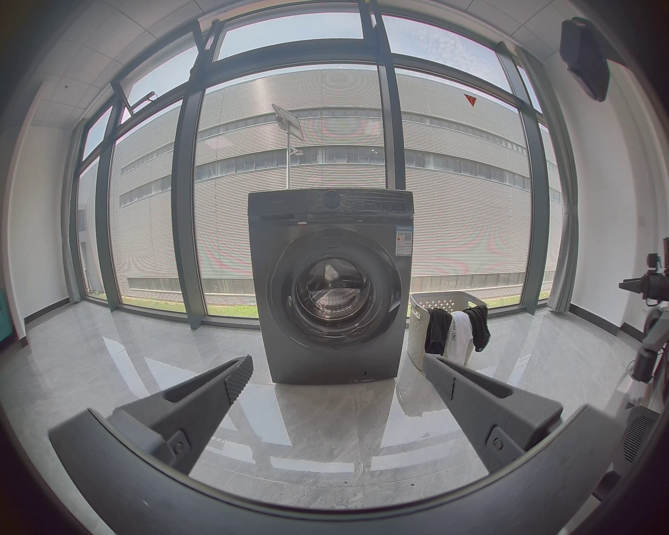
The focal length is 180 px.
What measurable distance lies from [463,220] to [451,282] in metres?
0.464

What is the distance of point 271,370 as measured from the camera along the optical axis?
28.53 inches

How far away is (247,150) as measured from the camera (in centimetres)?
106.5

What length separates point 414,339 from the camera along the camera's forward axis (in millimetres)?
856

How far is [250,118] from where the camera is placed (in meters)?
1.006

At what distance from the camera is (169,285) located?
124.7 cm

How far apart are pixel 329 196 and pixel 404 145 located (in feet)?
2.799

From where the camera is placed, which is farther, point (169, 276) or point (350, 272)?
point (169, 276)

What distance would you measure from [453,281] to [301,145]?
4.780ft

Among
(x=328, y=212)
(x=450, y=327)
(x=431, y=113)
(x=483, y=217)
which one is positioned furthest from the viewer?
(x=483, y=217)

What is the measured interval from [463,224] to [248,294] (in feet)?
5.463

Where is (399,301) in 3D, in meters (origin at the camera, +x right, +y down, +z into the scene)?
(0.257, 0.133, 0.676)

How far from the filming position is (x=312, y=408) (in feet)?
2.079

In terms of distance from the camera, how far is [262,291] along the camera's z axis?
25.38 inches

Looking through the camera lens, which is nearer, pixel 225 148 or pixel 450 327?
pixel 450 327

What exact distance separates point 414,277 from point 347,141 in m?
1.028

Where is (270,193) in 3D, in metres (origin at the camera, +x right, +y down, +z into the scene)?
(-0.216, -0.252, 0.579)

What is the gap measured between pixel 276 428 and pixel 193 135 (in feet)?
6.298

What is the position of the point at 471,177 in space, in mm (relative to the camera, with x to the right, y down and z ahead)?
(1021, -660, 1050)

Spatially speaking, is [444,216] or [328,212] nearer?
[328,212]

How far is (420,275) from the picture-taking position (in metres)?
1.200

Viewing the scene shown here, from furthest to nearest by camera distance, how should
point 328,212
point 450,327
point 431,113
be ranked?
point 431,113
point 450,327
point 328,212

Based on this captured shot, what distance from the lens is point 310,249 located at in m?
0.627
